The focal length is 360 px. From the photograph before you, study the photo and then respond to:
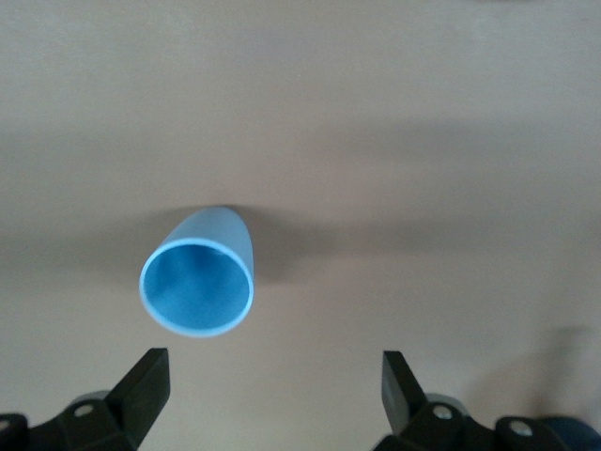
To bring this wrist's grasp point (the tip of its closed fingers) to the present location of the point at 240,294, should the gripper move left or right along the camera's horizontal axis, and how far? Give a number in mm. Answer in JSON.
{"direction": "left", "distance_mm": 39}

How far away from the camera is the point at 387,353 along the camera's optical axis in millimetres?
140

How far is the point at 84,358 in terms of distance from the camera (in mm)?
398

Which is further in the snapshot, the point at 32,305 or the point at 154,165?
the point at 32,305

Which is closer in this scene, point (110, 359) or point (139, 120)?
point (139, 120)

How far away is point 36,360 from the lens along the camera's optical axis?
0.39 m

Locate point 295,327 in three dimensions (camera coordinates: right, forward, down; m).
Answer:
(-0.008, 0.401, 0.111)

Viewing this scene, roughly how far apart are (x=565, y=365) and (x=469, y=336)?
14.6cm

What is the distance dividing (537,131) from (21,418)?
0.40 metres

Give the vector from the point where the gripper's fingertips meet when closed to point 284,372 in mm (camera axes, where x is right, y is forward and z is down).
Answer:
(-11, 261, 111)

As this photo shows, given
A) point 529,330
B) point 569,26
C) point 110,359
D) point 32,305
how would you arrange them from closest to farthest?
point 569,26
point 32,305
point 110,359
point 529,330

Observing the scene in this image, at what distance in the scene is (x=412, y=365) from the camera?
435mm

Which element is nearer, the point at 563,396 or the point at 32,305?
the point at 32,305

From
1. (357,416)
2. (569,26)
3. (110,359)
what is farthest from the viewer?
(357,416)

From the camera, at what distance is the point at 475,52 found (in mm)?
304

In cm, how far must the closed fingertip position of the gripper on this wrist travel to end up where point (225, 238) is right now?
11.9

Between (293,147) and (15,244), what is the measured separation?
27.9 centimetres

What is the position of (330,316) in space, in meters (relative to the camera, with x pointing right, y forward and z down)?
(0.030, 0.398, 0.098)

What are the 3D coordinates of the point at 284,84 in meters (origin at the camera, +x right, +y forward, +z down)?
(-0.016, 0.303, -0.119)

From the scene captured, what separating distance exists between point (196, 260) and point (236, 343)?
0.394 ft

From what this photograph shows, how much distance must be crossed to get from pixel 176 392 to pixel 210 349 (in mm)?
76

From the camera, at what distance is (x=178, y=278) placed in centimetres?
30.8

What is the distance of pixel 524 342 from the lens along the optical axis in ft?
1.42

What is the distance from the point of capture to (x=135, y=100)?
30.0 cm

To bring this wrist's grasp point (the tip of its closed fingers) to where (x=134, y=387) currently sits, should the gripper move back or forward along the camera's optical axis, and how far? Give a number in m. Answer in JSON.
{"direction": "back", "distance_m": 0.045}

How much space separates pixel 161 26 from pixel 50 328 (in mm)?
321

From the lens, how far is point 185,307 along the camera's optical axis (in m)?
0.29
